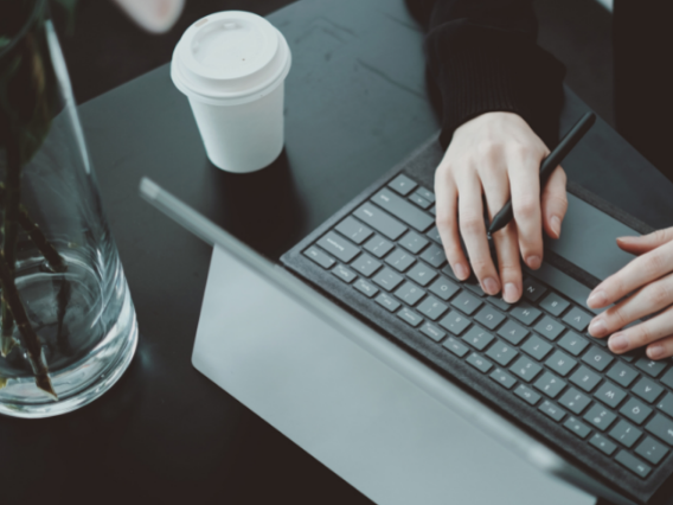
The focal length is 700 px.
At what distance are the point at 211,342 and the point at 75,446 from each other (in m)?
0.12

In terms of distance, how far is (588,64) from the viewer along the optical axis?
143 cm

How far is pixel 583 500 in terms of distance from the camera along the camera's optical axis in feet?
1.32

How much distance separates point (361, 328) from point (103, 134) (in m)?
0.43

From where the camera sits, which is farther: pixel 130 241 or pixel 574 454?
pixel 130 241

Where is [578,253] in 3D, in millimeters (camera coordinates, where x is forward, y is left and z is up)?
(598, -212, -1)

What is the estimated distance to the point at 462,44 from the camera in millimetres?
736

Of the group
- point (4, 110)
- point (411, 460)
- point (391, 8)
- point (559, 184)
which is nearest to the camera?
point (4, 110)

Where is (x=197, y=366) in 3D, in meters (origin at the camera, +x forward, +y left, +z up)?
(0.57, 0.11, -0.09)

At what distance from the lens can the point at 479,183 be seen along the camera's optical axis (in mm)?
640

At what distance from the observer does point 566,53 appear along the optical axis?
4.39 ft

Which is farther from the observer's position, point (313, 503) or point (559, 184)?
point (559, 184)

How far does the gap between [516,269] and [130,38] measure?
4.76 ft

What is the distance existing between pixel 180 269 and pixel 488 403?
0.96 feet

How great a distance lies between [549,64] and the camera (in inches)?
29.4

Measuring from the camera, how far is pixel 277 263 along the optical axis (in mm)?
604

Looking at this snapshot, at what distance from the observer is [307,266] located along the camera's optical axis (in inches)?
23.1

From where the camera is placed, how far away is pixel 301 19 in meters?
0.80

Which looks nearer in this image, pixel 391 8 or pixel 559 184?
pixel 559 184

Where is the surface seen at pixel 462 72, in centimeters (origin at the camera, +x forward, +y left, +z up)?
(71, -13, 19)

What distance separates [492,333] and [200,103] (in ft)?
1.00

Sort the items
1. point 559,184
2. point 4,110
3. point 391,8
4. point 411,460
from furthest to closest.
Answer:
point 391,8 → point 559,184 → point 411,460 → point 4,110

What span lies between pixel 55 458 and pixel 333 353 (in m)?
0.22
